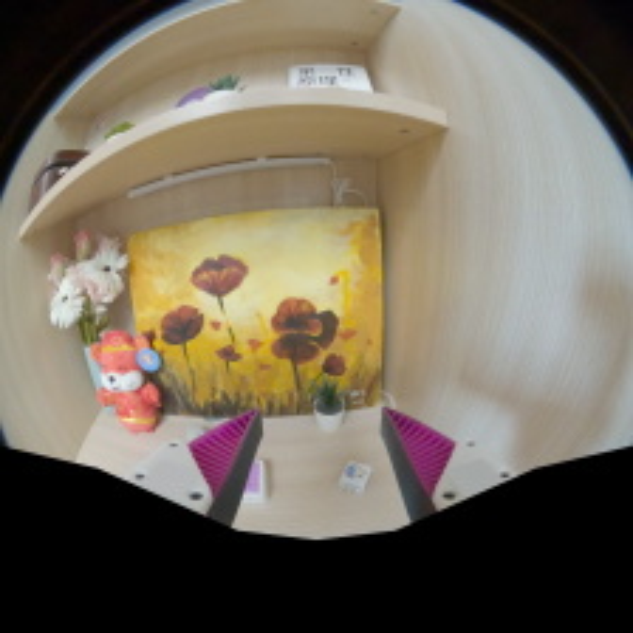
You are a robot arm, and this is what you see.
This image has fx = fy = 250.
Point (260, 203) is 41.1 centimetres above the table.
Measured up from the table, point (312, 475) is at 0.0 centimetres.
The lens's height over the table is 38.9 centimetres.
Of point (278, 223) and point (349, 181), point (349, 181) is higher.
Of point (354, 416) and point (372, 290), point (372, 290) is higher.
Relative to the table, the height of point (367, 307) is 21.8 centimetres.
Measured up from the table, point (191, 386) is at 8.4 centimetres.
